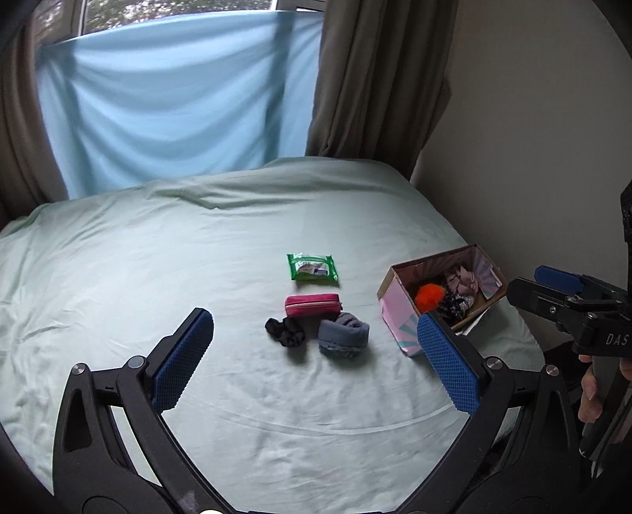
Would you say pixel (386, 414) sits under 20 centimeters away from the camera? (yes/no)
No.
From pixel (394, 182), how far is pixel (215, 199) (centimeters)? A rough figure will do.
Around 63 centimeters, point to point.
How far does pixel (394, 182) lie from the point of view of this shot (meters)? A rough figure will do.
Somewhere near 0.86 meters.
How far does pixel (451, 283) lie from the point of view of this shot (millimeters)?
About 520 millimeters.
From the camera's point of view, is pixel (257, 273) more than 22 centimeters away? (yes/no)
Yes.
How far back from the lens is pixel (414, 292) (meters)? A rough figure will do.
About 0.53 meters.
